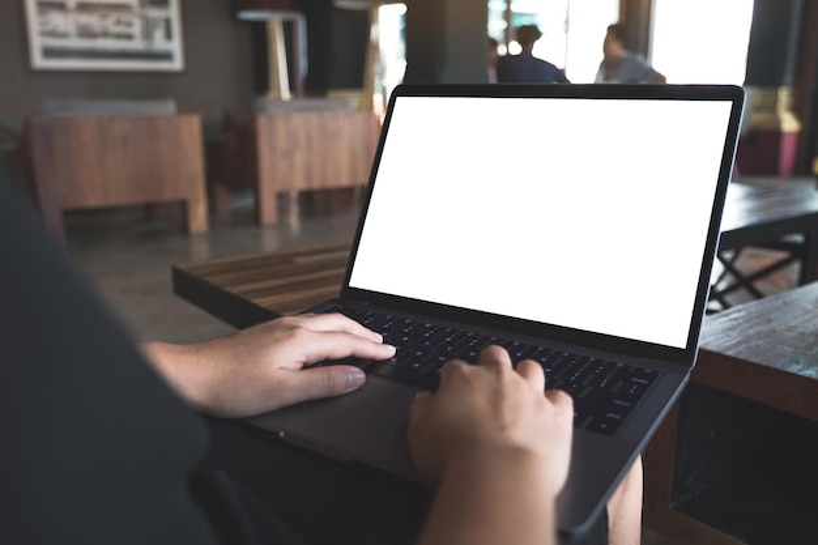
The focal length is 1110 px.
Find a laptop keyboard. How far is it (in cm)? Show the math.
Pixel: (559, 366)
Opposite edges: (332, 309), (643, 395)
Apparent size = sqrt((643 - 332)**2 + (395 - 309)**2) = 323 px
True size ~ 21.4 cm
Depth = focal length * true size / apparent size = 1110 * 21.4 / 323 = 73.5 cm
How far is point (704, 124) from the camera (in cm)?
75.8
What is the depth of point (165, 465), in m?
0.478
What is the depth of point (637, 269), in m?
0.763
